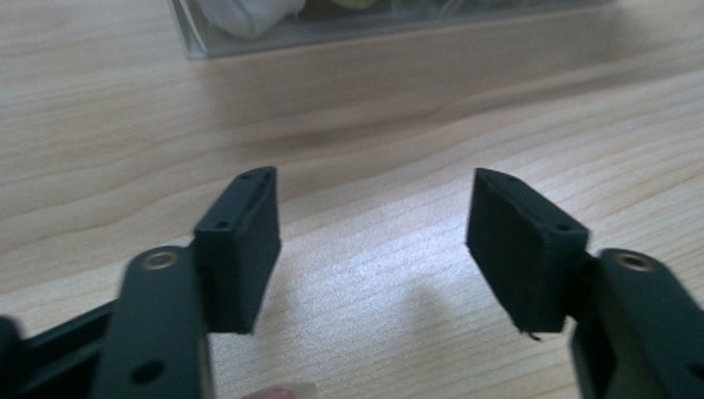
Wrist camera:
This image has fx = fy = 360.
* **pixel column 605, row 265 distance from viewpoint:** 7 centimeters.
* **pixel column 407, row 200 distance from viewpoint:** 14 centimeters.
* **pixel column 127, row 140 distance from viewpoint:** 14 centimeters.
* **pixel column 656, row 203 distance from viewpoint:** 14 centimeters.
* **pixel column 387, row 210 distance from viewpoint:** 13 centimeters.
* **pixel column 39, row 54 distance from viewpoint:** 17 centimeters.
